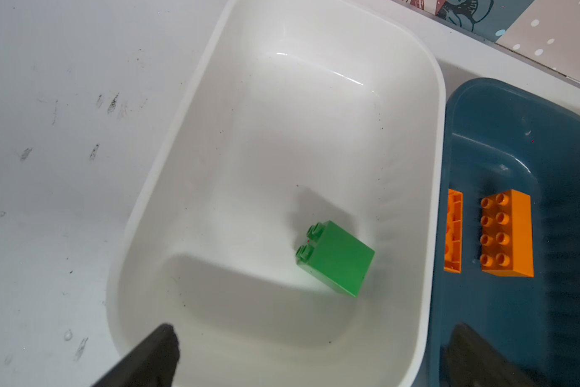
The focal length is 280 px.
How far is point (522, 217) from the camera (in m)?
0.23
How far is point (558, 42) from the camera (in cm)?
35.4
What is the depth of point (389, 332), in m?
0.17
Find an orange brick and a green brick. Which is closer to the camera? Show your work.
Orange brick: pixel (506, 240), depth ≈ 22.6 cm
Green brick: pixel (336, 258), depth ≈ 18.5 cm
Depths: 18.5 < 22.6
Answer: green brick
